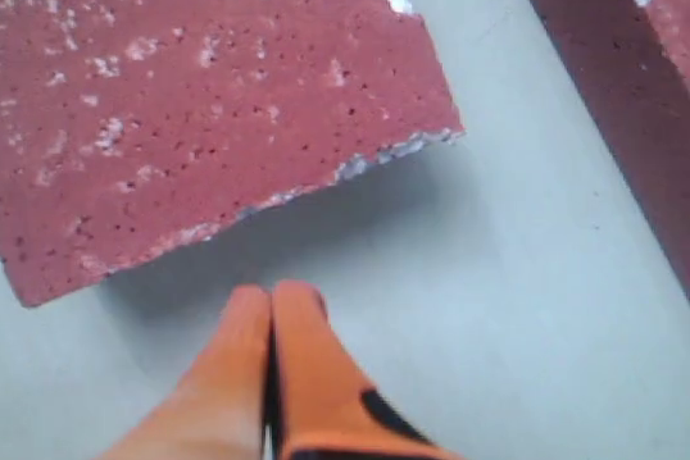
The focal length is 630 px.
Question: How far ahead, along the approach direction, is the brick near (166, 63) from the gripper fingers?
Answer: approximately 52 mm

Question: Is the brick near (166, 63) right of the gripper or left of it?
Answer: left

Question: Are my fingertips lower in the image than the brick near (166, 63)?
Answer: yes

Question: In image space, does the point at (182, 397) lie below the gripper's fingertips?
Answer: yes

